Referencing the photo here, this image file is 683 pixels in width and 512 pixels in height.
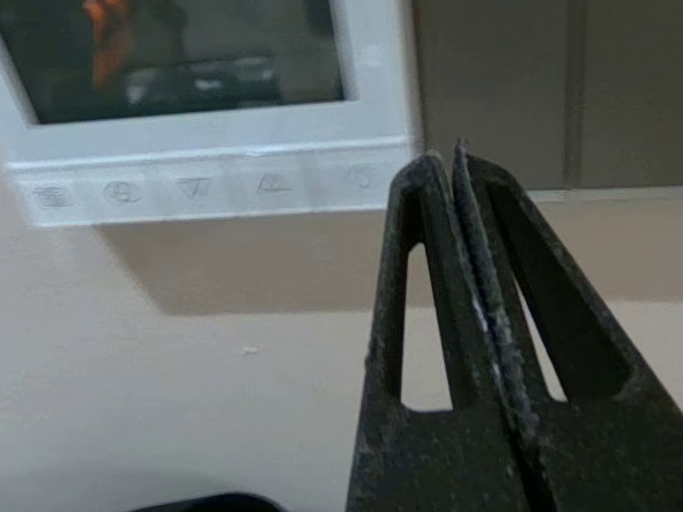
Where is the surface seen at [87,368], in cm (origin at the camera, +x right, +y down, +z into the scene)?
(-7.1, 3.1, 21.1)

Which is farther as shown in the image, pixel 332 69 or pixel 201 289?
pixel 201 289

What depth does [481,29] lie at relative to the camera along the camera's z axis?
0.121 m

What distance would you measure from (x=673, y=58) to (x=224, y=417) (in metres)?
0.154

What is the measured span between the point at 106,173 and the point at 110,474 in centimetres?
13.4

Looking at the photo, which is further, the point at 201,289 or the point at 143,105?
the point at 201,289

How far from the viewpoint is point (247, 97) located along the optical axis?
0.434 feet

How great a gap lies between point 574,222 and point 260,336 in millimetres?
84

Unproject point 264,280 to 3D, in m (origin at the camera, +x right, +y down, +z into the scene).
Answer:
(-0.019, 0.006, 0.182)

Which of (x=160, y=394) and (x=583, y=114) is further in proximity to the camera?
(x=160, y=394)

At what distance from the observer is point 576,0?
11.6cm

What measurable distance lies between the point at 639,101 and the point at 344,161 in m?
0.052

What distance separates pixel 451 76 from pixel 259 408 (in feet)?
0.402

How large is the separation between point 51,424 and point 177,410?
0.139 ft

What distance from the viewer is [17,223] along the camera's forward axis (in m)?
0.179

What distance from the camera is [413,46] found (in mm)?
124

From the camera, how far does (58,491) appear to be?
254 mm

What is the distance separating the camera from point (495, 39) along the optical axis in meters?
0.122

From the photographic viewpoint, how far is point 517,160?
0.440 ft

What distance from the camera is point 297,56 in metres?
0.126

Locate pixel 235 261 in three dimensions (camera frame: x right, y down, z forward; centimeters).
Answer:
(-2.5, 0.1, 18.0)
